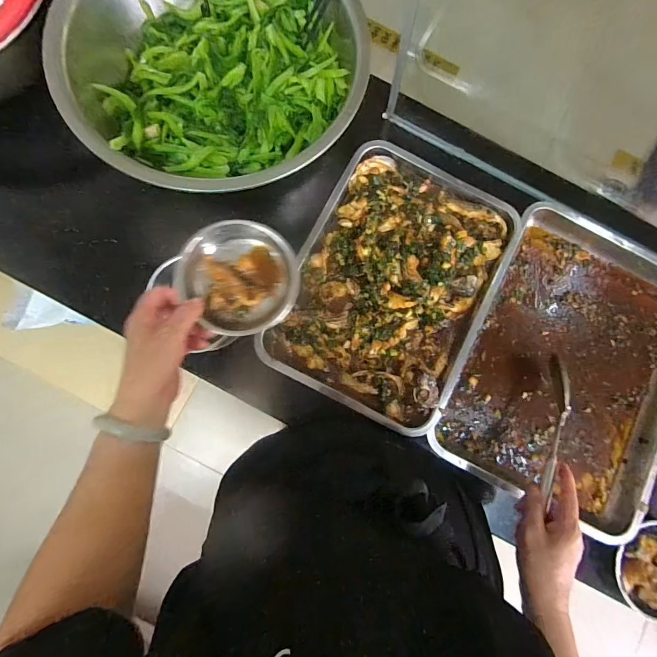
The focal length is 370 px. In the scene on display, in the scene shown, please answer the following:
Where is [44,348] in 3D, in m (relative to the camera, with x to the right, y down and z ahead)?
(-1.123, 0.064, 1.600)

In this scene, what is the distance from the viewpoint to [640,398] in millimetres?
580

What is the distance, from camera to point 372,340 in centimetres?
54.7

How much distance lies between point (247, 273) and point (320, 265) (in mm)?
130

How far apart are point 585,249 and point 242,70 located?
65.6 centimetres

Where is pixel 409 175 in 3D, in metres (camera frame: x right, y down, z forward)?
(0.135, -0.255, 0.578)

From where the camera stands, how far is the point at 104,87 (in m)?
0.549

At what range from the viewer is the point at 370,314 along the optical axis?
1.819 feet

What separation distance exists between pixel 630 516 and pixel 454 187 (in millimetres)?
581

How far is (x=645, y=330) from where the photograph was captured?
23.28 inches

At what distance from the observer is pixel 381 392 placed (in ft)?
1.805

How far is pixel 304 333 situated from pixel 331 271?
0.339ft

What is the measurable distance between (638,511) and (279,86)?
840 millimetres

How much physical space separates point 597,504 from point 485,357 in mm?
284

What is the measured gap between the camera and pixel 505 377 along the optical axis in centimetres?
58.8

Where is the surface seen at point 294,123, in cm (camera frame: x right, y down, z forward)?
(-5.1, -32.5, 56.2)

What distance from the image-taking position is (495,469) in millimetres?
574

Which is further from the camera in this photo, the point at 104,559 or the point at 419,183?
the point at 419,183

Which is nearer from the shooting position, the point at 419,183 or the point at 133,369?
the point at 133,369

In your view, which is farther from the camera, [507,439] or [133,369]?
[507,439]

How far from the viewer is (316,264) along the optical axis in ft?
1.828
